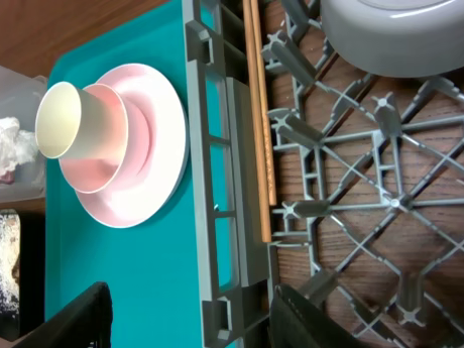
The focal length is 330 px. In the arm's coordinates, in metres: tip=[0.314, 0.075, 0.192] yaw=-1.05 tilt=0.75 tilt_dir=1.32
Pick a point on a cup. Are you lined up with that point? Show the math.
Cup: pixel (82, 129)
Where the gripper would land, going straight down: (328, 239)
Error right in the picture ≈ -0.197 m
Error up in the picture ≈ 0.095 m
Picture right, in the arm's axes = (cos(yaw), sin(yaw)) = (cos(-1.05), sin(-1.05)) = (0.498, -0.867)
Picture up, in the arm's axes = (-sin(yaw), cos(yaw)) = (0.867, 0.498)
Move = error right × picture right + error up × picture up = -0.197 × (0.498, -0.867) + 0.095 × (0.867, 0.498) = (-0.016, 0.218) m
Target = tip + move = (0.314, 0.075) + (-0.016, 0.218) = (0.298, 0.293) m
Distance to move = √((-0.016)² + 0.218²) = 0.219 m
Lined up (within 0.02 m)? 0.219 ≥ 0.02, so no
